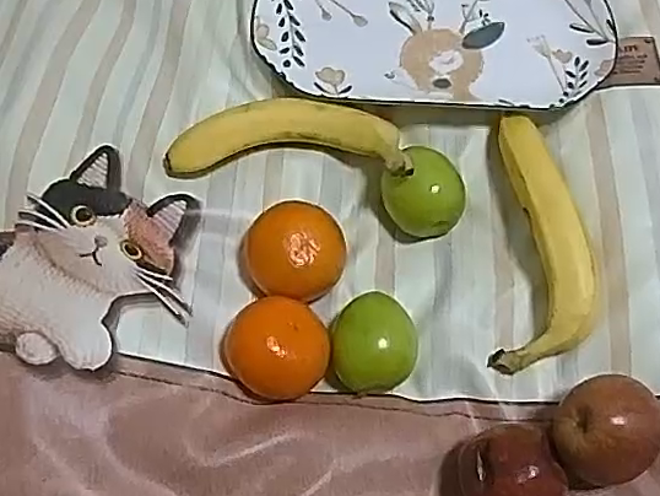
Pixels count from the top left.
Prompt: If the wrist camera were rolled a half turn about its viewing axis before the shot, which side of the green fruit located at column 371, row 334 would the curved banana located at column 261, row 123 appear on, left or right?
A: left B: right
Response: B: right

Prompt: If the curved banana and the green fruit located at column 371, row 334 traded places, would the green fruit located at column 371, row 334 then be on the right or left of the curved banana in the photo?
A: right B: left
Response: B: left

Prompt: Trimming the image from the bottom edge upward, which of the green fruit located at column 371, row 334 or the curved banana stays visible longer?
A: the green fruit B: the curved banana
Response: B: the curved banana

